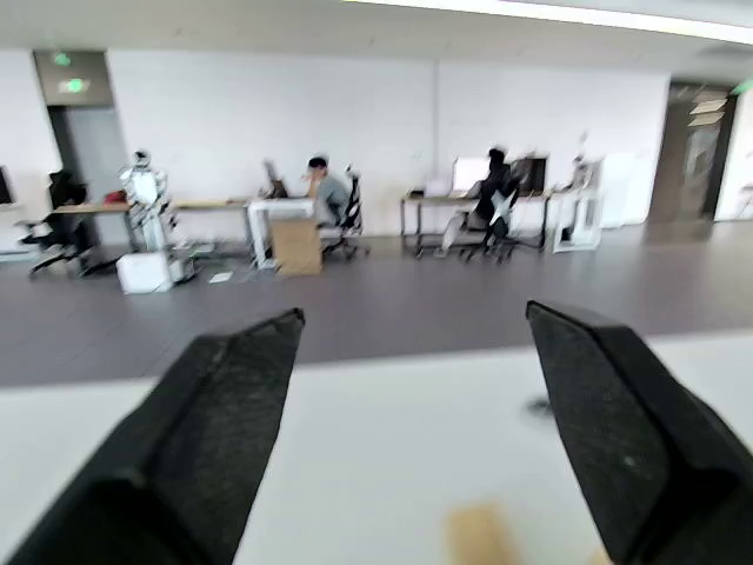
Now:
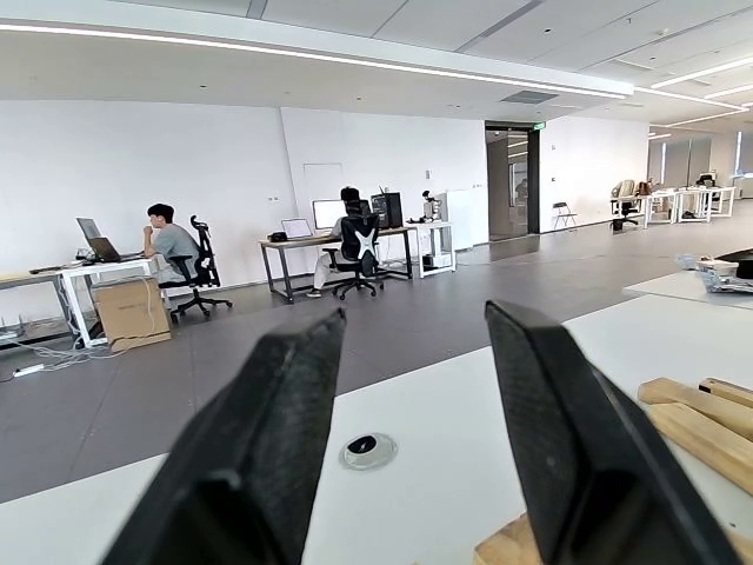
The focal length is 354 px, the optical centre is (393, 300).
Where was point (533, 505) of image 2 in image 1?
on the gripper
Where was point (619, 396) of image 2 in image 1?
on the gripper
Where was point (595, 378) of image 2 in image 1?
on the gripper
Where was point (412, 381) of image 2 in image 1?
hidden
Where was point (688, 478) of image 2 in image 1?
on the gripper
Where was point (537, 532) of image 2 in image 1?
on the gripper
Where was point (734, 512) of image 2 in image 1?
out of view
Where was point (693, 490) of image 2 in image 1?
on the gripper
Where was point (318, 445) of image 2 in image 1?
on the gripper
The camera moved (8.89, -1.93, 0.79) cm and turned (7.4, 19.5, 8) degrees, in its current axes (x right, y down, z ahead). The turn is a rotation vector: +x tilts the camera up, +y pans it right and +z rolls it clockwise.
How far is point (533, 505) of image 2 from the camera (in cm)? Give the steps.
In image 1: it moves with the camera, so can't triangulate
Depth by eye ≈ 7.2 cm
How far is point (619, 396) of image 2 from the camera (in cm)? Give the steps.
In image 1: it moves with the camera, so can't triangulate
Depth by eye ≈ 6.1 cm
